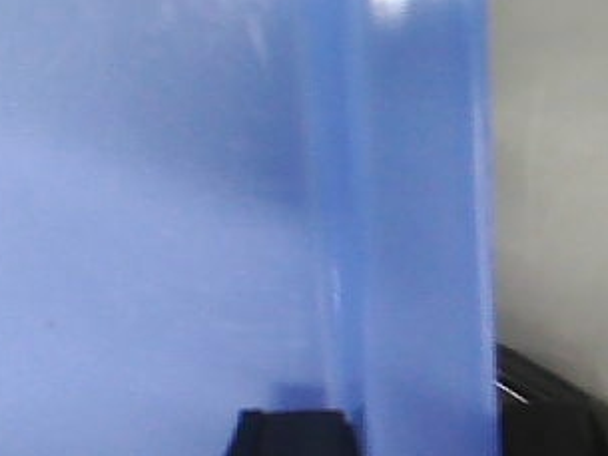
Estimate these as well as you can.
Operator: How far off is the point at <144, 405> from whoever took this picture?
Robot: Approx. 14.8 cm.
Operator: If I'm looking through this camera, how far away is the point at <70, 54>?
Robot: Approx. 14.1 cm.
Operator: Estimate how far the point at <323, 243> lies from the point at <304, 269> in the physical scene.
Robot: Approx. 0.6 cm.
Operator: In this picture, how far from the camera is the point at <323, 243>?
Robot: Approx. 15.3 cm.
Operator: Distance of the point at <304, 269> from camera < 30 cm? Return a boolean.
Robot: True
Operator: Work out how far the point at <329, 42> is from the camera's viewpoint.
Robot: Approx. 14.5 cm.
